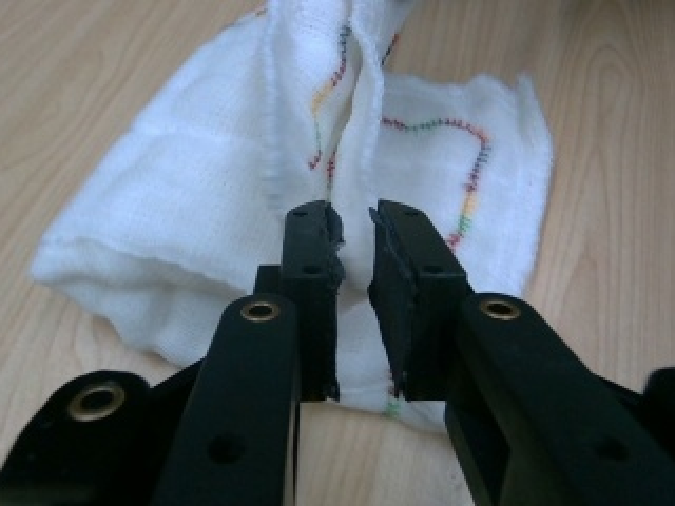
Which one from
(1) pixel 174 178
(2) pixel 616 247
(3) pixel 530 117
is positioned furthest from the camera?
(3) pixel 530 117

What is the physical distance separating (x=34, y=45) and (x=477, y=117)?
22.1 cm

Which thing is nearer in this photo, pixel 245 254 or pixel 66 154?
pixel 245 254

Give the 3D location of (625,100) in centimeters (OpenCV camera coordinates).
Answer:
(12.9, -6.9, 20.9)

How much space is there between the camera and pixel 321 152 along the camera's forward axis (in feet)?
0.402

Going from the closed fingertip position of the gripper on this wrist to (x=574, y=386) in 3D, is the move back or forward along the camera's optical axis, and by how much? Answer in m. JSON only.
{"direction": "back", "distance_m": 0.051}

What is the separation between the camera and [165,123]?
0.148 meters

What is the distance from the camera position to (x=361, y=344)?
0.144 m

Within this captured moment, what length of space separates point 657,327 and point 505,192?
0.070m

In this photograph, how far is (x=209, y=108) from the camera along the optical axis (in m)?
0.146

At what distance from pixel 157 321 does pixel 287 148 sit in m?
0.066

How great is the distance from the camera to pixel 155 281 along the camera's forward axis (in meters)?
0.126

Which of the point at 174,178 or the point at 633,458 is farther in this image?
the point at 174,178

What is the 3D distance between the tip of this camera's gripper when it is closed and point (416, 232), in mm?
24

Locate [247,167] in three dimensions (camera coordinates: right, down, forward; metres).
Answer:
(-0.026, -0.025, 0.131)

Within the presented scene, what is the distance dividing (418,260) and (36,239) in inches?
6.28

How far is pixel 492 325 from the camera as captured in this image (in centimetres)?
7.2

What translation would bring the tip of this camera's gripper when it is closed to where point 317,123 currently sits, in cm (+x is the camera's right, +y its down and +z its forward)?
(-1.1, -3.8, 1.4)

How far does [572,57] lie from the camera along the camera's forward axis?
222mm

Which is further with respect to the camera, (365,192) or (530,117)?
(530,117)

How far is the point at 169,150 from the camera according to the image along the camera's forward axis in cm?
13.7

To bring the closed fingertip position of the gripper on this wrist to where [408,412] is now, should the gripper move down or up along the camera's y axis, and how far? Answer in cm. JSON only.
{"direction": "down", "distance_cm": 4.7}

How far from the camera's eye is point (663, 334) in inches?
6.20

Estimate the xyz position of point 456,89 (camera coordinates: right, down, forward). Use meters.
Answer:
(0.054, -0.075, 0.211)

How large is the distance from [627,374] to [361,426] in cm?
8.8

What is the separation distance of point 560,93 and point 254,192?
160 mm

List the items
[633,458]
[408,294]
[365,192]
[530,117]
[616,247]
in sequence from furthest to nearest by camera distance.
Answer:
[530,117], [616,247], [365,192], [408,294], [633,458]
